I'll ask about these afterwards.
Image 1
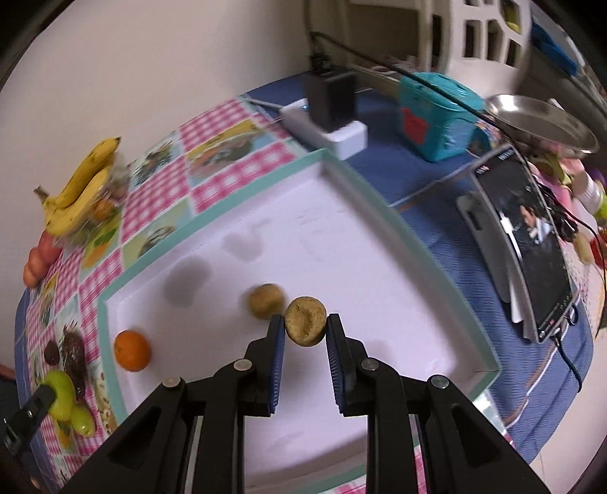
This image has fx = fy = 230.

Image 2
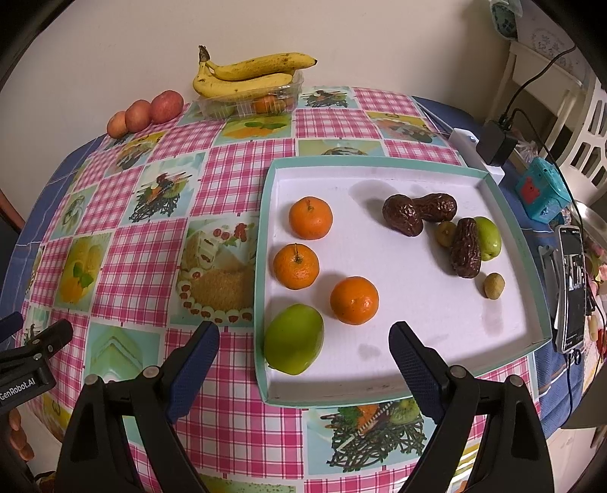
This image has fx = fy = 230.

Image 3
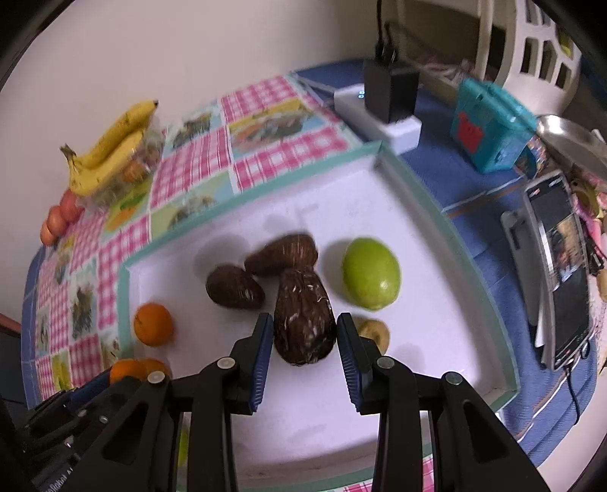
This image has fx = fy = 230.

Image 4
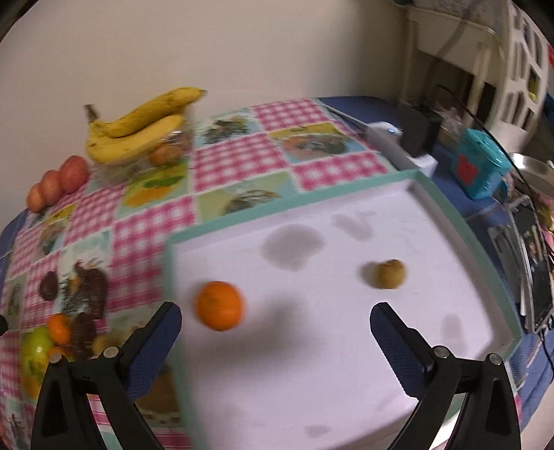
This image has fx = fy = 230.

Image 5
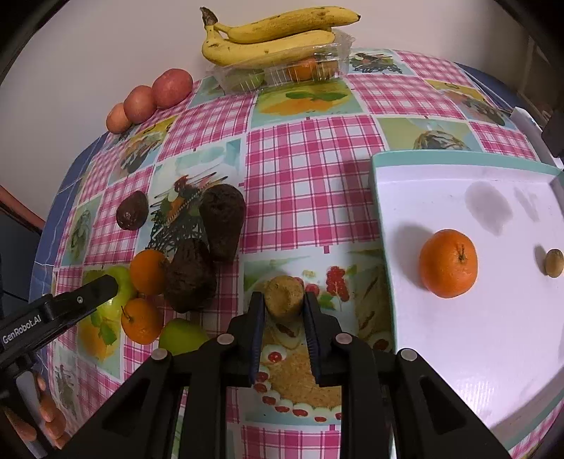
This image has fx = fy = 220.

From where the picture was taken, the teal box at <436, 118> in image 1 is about 6.4 inches away.
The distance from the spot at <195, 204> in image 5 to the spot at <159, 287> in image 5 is 3.1 inches.
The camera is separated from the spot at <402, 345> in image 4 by 2.7 inches.
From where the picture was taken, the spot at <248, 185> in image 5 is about 6.7 inches away.
